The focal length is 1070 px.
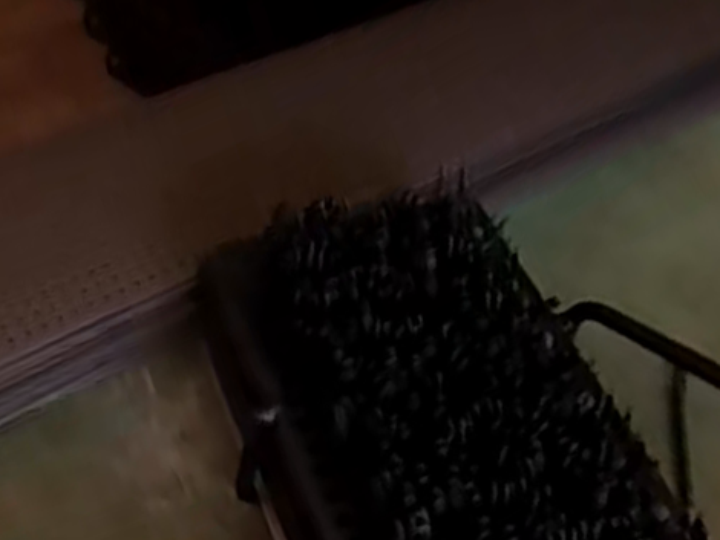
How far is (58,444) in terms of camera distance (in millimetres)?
522

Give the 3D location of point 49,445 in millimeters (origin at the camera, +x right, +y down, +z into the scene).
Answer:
(-154, 87, 520)

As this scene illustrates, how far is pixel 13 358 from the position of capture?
1.656 feet

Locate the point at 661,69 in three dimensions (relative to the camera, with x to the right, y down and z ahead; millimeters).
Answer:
(201, -134, 740)

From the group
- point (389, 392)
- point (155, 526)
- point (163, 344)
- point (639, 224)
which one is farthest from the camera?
point (639, 224)

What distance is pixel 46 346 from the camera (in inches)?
20.32

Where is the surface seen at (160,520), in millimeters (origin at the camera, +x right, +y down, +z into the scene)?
(-94, 118, 496)

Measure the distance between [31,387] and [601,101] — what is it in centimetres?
41.1

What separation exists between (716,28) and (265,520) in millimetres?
468

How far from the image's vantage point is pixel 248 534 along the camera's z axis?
0.498 metres

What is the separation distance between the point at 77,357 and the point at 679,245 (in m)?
0.374

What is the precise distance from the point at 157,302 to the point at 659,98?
1.263 ft

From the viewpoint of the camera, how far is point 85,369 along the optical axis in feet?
1.754

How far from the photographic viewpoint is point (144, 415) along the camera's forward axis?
541 millimetres

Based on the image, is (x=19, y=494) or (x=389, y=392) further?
(x=19, y=494)

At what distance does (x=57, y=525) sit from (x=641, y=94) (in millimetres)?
471

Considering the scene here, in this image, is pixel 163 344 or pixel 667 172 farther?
pixel 667 172

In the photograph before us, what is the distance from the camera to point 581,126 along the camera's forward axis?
2.309 feet

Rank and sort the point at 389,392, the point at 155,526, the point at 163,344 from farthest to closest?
the point at 163,344
the point at 155,526
the point at 389,392

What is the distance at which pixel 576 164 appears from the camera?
69.6 centimetres

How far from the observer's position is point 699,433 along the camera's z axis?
586 millimetres

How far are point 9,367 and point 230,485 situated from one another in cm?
12.1
